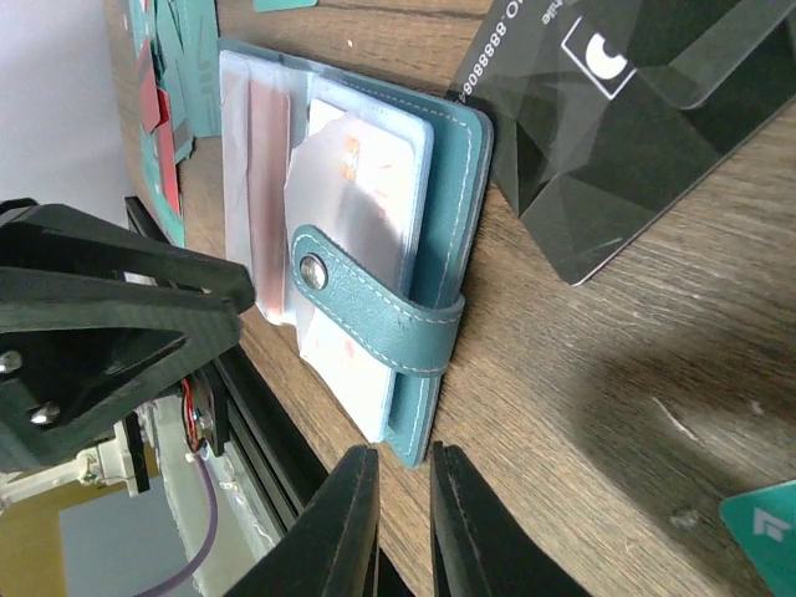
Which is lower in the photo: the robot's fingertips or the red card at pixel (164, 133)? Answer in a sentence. The robot's fingertips are lower in the photo.
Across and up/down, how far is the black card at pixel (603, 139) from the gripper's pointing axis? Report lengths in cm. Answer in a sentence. To center the black card at pixel (603, 139) on the tool axis, the gripper moves 3.4 centimetres to the right and 6.1 centimetres up.
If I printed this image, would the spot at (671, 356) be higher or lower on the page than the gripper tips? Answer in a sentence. In the image, the spot at (671, 356) appears higher than the gripper tips.
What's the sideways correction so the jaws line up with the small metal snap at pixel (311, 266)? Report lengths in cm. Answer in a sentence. Centering the tool tip on the small metal snap at pixel (311, 266) calls for a sideways translation of 2.4 centimetres to the left.
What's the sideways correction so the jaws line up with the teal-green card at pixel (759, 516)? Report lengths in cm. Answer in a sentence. Centering the tool tip on the teal-green card at pixel (759, 516) calls for a sideways translation of 5.4 centimetres to the right.
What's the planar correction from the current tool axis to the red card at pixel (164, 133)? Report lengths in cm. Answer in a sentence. Aligning the claw with the red card at pixel (164, 133) in the tool frame takes 17.1 centimetres to the left and 3.2 centimetres up.
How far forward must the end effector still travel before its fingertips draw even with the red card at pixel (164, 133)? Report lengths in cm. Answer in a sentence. In the gripper's forward direction, the gap from the tips to the red card at pixel (164, 133) measures 28.8 centimetres.
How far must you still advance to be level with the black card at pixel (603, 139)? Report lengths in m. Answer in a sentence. The black card at pixel (603, 139) lies ahead of the gripper tips, along the gripper axis, by 0.014 metres.
